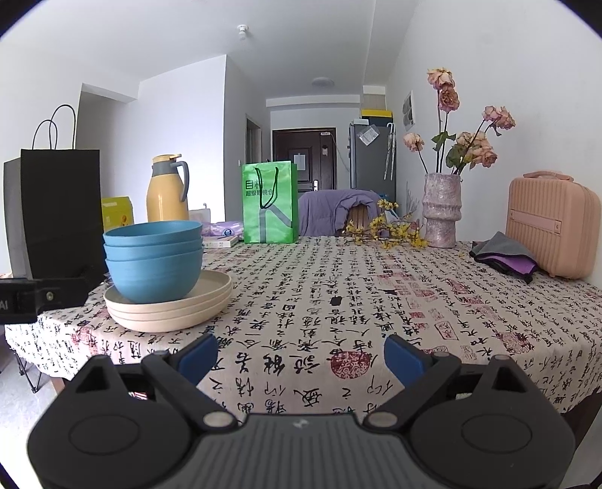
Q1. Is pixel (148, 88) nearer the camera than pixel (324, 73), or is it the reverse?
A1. Pixel (148, 88)

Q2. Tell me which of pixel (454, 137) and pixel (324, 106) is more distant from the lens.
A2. Pixel (324, 106)

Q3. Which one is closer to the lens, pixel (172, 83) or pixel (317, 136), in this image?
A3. Pixel (172, 83)

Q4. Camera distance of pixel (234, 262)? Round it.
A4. 0.7 m

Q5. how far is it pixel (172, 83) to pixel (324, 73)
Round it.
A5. 2.2 m

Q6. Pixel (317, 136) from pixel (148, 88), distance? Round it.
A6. 3.2 m

